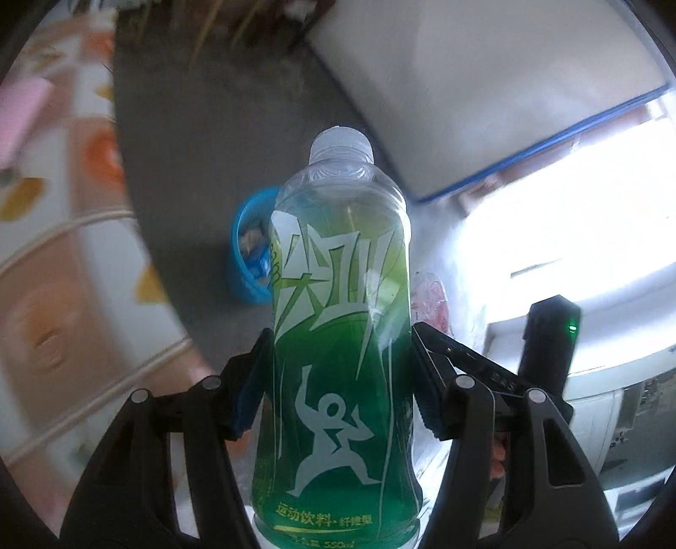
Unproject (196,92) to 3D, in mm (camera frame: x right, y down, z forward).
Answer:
(-522, -643, 673)

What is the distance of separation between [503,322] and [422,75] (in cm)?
159.4

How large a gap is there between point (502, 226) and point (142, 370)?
2.579 metres

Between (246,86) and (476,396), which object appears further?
(246,86)

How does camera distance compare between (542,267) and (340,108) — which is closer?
(340,108)

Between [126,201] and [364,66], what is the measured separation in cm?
143.9

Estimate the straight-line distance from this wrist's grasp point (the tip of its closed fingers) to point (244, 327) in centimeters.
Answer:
55.1

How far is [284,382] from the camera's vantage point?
8.7 centimetres

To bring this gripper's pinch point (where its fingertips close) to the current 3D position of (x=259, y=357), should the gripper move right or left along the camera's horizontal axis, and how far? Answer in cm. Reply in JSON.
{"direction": "left", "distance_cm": 3.0}

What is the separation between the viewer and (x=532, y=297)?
1682mm

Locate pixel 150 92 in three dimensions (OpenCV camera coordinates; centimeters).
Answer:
(-65.6, -61.0, 55.4)

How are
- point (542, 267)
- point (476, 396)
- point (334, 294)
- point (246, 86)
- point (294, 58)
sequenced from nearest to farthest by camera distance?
point (476, 396)
point (334, 294)
point (246, 86)
point (294, 58)
point (542, 267)

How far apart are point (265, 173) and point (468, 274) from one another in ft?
4.366

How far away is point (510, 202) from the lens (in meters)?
1.918

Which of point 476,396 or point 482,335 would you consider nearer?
point 476,396

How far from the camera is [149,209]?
1.714 ft

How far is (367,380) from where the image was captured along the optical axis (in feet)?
0.277

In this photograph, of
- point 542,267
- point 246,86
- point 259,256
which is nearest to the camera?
point 259,256

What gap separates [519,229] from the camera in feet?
6.430

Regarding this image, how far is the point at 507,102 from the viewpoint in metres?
0.793

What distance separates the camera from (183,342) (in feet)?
0.444

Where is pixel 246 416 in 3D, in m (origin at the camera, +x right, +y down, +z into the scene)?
(-0.031, 0.049, 0.072)

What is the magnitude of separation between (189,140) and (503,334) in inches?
79.68

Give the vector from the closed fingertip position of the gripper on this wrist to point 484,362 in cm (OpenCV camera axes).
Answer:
(10.3, 3.2, 2.6)

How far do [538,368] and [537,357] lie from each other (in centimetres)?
1.0

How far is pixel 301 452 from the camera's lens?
7.2 cm

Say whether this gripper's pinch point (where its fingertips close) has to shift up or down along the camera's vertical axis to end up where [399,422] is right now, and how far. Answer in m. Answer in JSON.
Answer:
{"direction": "down", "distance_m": 0.022}
